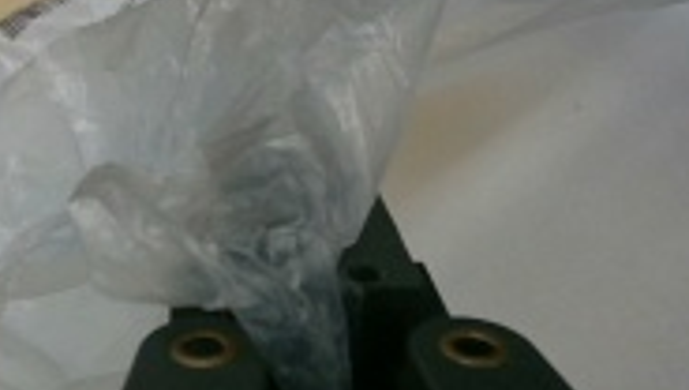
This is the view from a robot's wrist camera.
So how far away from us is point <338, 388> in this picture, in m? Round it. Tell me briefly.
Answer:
Looking through the camera, point <338, 388> is about 0.08 m away.
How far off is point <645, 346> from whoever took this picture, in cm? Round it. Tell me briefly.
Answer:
The range from the camera to point <645, 346> is 31 cm.
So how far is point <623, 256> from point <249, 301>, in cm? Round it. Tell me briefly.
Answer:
Going straight from point <623, 256> to point <249, 301> covers 28 cm.
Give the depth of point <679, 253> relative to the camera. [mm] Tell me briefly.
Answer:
Along the camera's viewing axis, point <679, 253> is 342 mm out.
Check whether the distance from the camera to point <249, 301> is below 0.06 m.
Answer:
No.
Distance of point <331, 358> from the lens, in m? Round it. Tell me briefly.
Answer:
Measured from the camera, point <331, 358> is 0.08 m away.
